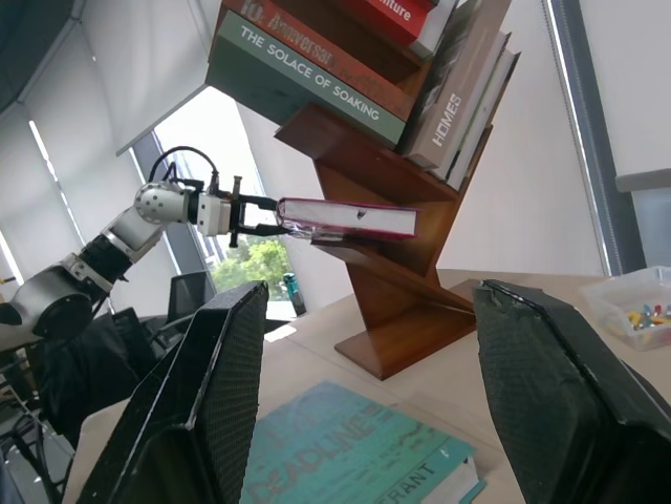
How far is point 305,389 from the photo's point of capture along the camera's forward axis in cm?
56.7

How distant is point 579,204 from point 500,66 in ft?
1.39

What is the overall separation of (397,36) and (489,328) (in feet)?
1.54

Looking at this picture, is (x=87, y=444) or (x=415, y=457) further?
(x=87, y=444)

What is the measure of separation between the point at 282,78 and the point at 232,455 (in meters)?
0.43

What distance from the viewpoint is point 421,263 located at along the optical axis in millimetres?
551

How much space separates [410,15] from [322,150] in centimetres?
19.6

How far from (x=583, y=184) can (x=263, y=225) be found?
63.9 cm

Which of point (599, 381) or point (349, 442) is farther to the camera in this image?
point (349, 442)

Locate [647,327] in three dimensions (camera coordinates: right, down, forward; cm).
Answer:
(33.2, 8.0, 42.9)

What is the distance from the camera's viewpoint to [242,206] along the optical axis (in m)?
0.54

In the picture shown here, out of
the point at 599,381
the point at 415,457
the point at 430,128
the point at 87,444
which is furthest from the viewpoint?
the point at 87,444

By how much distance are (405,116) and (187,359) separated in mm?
480

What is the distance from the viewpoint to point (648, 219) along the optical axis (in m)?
0.77

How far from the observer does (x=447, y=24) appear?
0.52 m

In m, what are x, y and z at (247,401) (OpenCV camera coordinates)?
(-0.016, 0.030, 0.082)

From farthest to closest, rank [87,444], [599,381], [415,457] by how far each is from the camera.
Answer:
1. [87,444]
2. [415,457]
3. [599,381]

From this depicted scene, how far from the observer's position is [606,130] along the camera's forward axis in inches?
29.94

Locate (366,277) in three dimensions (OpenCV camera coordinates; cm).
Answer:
(5.8, 4.3, 66.7)

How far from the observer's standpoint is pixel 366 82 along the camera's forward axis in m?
0.47

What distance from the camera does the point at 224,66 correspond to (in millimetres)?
457

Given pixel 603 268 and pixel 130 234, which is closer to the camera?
pixel 130 234

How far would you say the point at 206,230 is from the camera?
0.51 m
